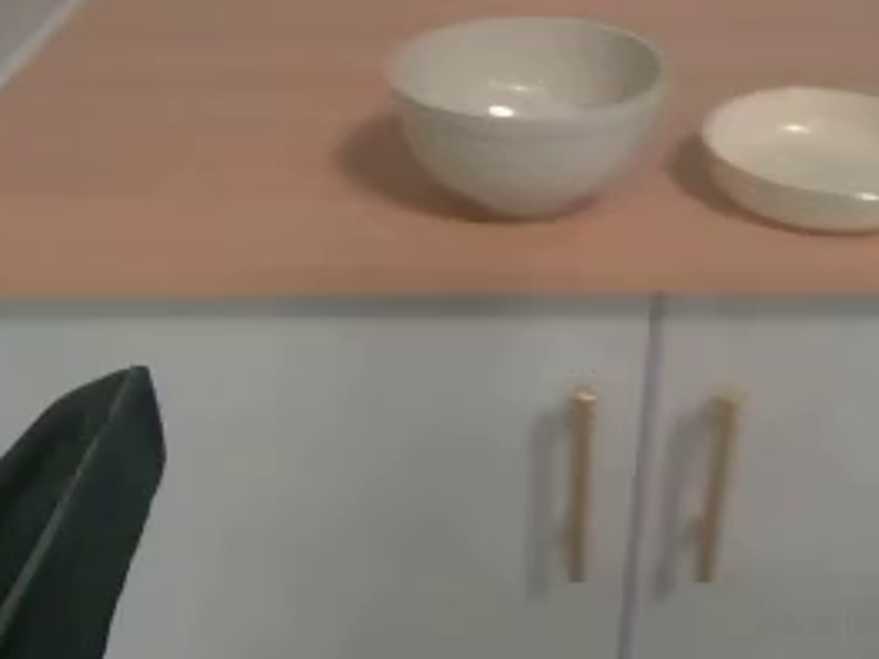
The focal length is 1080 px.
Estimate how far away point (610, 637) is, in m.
0.695
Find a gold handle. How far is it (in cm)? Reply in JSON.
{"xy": [724, 407], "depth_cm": 56.6}
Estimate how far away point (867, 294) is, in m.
0.510
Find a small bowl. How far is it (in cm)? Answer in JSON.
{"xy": [544, 138], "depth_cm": 48.1}
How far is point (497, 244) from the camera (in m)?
0.523
